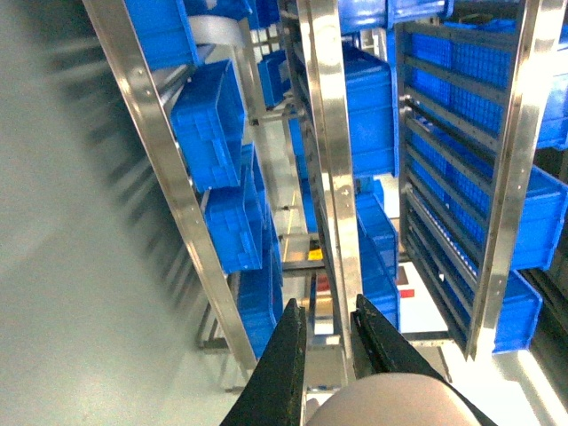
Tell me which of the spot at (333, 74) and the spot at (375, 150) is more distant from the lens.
the spot at (375, 150)
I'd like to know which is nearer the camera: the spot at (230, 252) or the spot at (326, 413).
the spot at (326, 413)
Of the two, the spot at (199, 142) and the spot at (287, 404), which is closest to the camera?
the spot at (287, 404)
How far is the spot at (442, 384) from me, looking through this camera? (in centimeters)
6.5 centimetres
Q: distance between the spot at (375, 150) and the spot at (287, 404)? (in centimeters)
133.5 centimetres
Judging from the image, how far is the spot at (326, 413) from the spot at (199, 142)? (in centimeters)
113.4 centimetres
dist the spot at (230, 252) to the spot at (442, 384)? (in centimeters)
134.8 centimetres
